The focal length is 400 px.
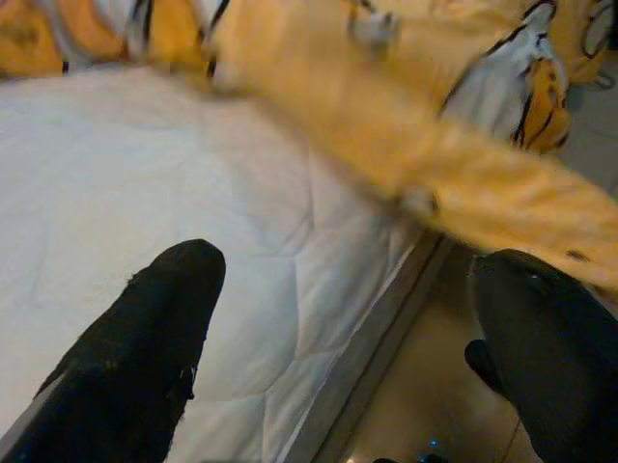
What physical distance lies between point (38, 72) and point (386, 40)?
38.5 centimetres

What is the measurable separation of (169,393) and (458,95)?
1.243 feet

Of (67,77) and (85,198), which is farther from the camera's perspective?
(67,77)

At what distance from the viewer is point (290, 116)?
367mm

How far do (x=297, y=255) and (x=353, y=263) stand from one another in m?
0.054

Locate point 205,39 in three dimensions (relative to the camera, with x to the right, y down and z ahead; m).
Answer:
(-0.107, -0.194, 0.388)

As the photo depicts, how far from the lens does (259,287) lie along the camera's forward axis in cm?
30.8

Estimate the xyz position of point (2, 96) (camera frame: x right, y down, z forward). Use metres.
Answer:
(-0.340, -0.152, 0.430)

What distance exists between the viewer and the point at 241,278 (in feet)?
1.003

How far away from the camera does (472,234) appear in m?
0.301

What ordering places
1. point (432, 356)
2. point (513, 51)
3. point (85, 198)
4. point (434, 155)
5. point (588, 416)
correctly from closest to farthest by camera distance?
1. point (588, 416)
2. point (434, 155)
3. point (85, 198)
4. point (513, 51)
5. point (432, 356)

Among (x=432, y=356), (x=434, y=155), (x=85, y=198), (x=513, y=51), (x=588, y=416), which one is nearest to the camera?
(x=588, y=416)

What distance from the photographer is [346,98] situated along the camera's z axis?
33.6cm

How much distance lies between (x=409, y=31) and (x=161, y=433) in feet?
1.217

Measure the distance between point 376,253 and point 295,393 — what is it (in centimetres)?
13.9

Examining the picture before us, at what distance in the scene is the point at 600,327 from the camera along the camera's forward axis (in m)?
0.067

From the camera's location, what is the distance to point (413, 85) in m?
0.353

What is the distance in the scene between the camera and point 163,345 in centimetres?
6.8

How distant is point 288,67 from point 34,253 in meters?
0.266

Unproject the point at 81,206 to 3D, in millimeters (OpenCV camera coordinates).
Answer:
(-201, -25, 342)

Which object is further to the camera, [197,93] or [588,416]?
[197,93]

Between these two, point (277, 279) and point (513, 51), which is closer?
point (277, 279)

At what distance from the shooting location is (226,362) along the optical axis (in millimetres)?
291
